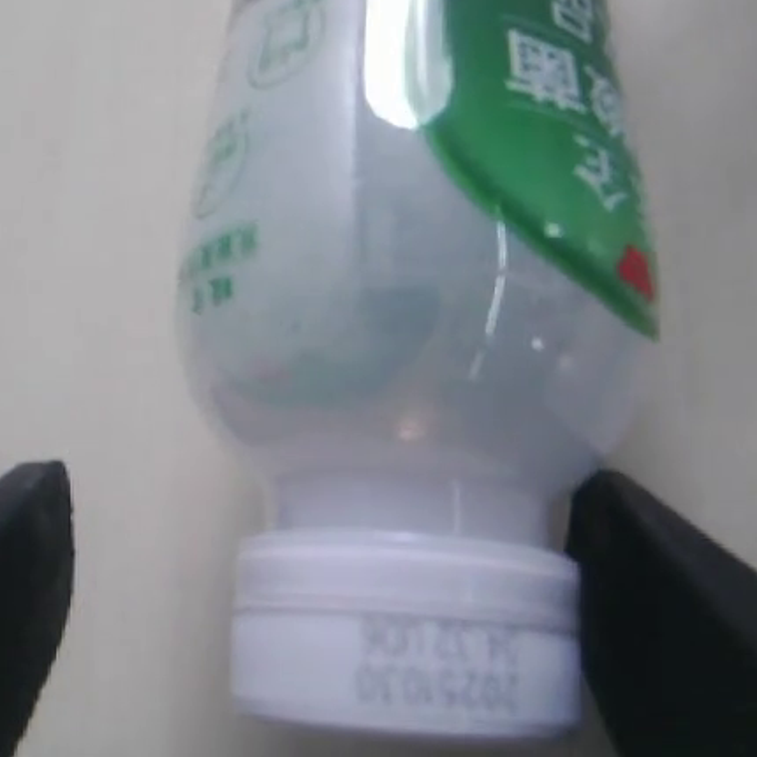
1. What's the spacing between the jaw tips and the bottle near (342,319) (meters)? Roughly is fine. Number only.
0.04
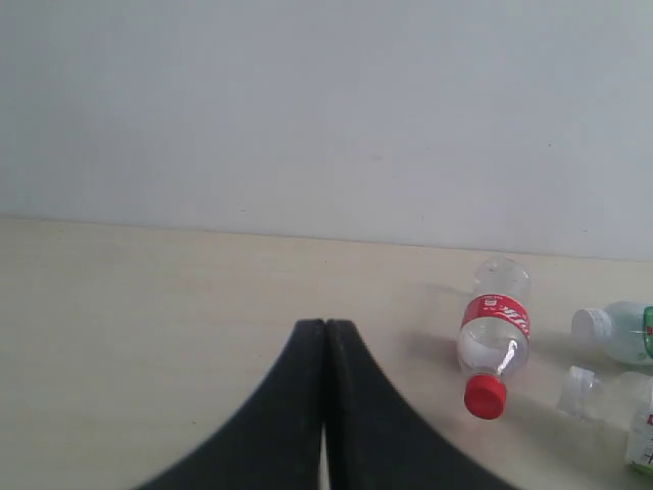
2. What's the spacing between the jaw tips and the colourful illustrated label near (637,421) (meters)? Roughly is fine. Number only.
0.43
